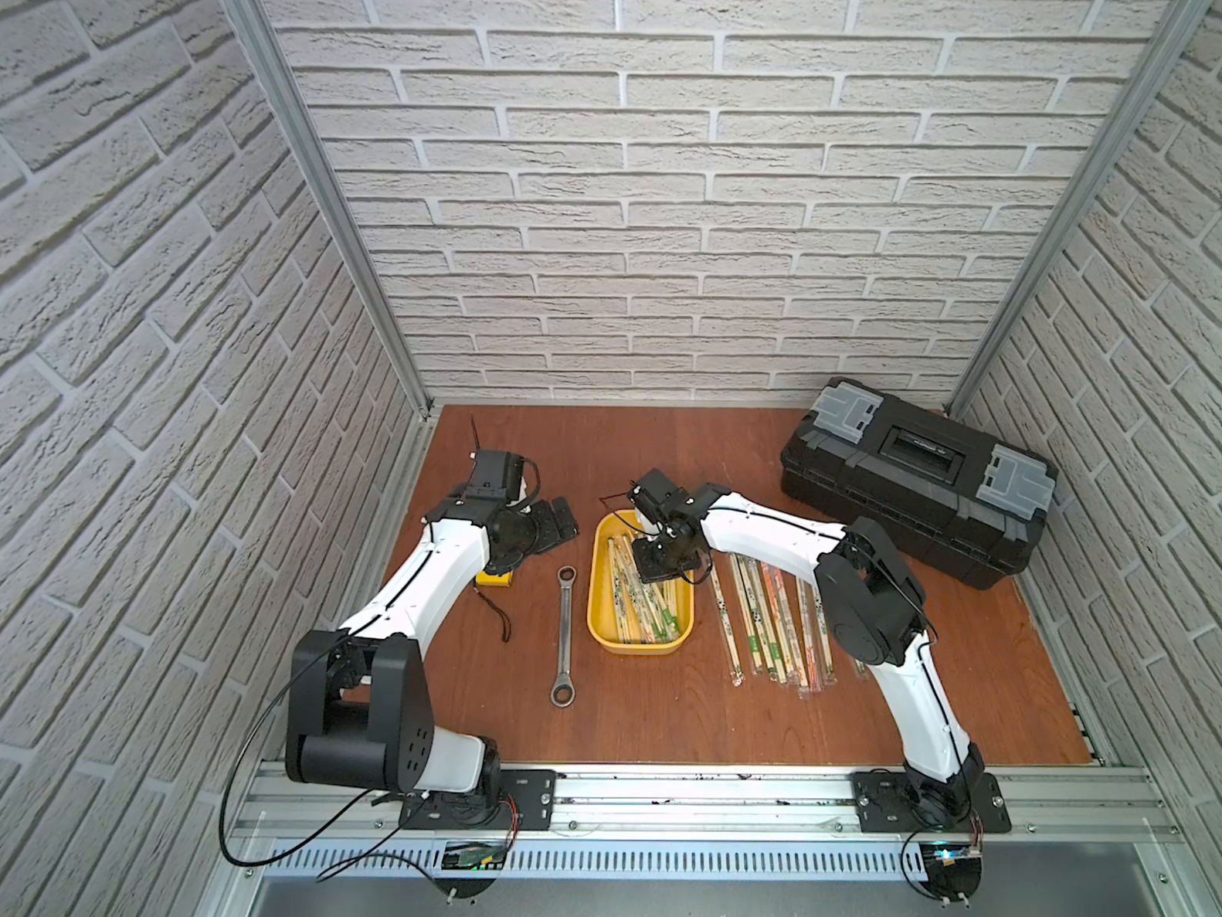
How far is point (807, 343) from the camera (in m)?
1.157
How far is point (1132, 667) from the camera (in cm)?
80.8
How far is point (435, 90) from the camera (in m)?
0.797
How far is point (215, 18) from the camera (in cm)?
69.0
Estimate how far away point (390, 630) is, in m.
0.459
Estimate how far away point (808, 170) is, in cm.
88.8
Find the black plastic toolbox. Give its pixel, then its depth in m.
(975, 506), 0.860 m
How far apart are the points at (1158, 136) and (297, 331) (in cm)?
125.5
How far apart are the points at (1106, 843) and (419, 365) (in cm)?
140.6
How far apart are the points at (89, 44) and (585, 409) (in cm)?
85.2
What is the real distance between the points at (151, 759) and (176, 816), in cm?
9.2
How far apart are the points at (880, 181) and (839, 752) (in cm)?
88.0
